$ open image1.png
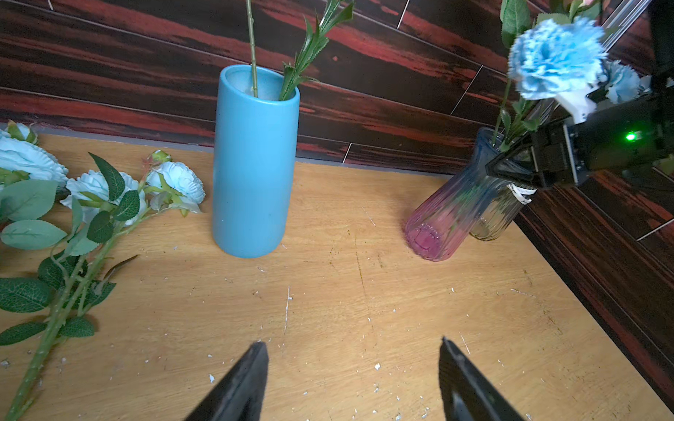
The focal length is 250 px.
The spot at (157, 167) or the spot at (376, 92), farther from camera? the spot at (376, 92)
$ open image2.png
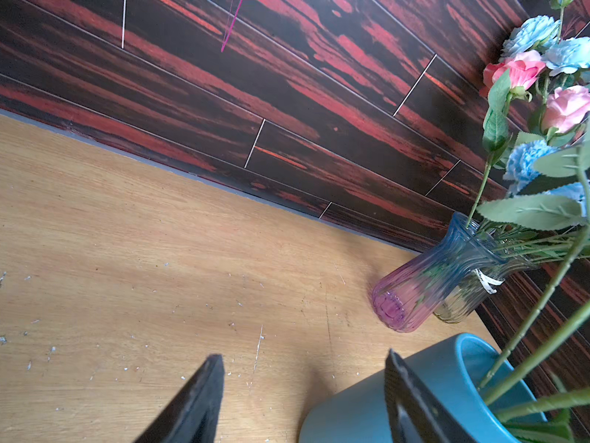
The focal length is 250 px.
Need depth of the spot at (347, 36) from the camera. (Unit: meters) about 0.387 m
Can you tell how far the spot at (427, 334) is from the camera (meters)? about 0.509 m
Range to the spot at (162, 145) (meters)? about 0.459 m
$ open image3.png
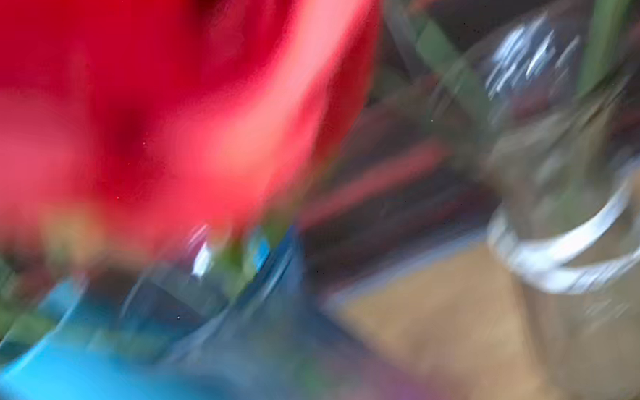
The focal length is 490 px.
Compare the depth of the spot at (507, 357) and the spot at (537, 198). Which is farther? the spot at (507, 357)
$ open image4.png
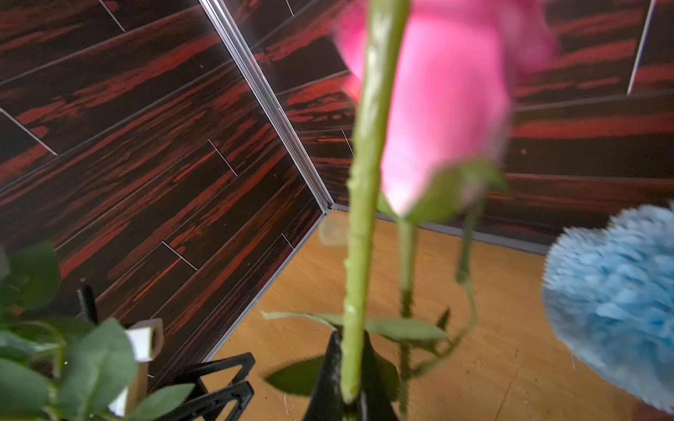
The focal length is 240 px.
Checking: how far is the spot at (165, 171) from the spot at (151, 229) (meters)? about 0.128 m
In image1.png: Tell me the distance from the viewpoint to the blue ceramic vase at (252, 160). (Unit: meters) about 0.253 m
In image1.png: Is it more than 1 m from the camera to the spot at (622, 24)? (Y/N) N
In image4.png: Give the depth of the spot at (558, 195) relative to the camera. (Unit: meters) about 0.376 m
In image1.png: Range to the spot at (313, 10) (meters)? about 0.369 m
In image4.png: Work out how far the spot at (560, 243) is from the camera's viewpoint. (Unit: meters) about 0.123 m
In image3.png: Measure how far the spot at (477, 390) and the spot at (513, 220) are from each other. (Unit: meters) about 0.172 m
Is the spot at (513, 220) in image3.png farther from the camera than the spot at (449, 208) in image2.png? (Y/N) N
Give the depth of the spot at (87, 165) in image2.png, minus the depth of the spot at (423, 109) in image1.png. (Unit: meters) -0.160 m
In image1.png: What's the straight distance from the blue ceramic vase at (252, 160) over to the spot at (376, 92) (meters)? about 0.334 m
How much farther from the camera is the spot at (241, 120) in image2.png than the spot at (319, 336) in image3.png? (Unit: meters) 0.197 m
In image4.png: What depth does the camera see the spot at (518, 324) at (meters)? about 0.379 m
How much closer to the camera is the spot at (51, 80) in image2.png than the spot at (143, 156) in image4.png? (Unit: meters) 0.137 m
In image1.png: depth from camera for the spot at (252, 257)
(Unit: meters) about 0.348 m
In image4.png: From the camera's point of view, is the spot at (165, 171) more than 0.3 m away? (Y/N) Y
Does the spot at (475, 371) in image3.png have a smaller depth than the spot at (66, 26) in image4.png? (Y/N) Y
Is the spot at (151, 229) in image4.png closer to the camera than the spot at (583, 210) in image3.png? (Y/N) N
